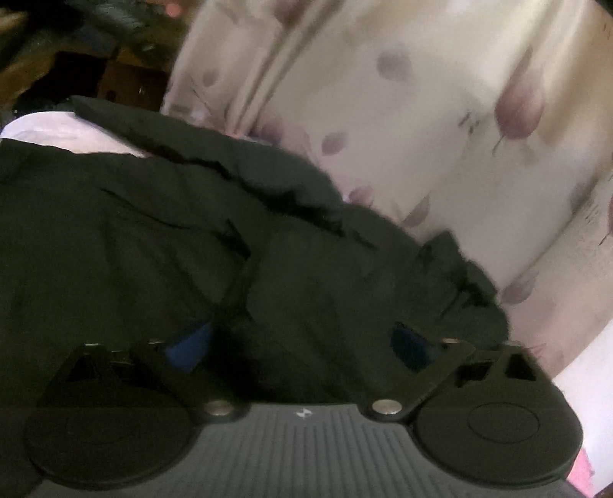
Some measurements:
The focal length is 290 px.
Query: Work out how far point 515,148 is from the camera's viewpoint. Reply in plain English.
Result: The z-distance from the camera to point 515,148 is 36.4 centimeters.
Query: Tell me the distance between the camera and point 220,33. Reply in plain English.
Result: The depth at point 220,33 is 58.3 centimeters.
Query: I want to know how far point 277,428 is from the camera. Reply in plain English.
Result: The estimated depth of point 277,428 from the camera is 5.2 centimeters.
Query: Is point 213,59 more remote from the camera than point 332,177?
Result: yep
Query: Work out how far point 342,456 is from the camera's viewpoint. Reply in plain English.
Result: The distance between the lens and point 342,456 is 4.4 centimeters.
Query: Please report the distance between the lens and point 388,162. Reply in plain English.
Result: The depth at point 388,162 is 49.2 centimeters.
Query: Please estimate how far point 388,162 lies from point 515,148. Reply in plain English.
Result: The actual distance between point 388,162 and point 515,148 is close to 24.0 centimeters.
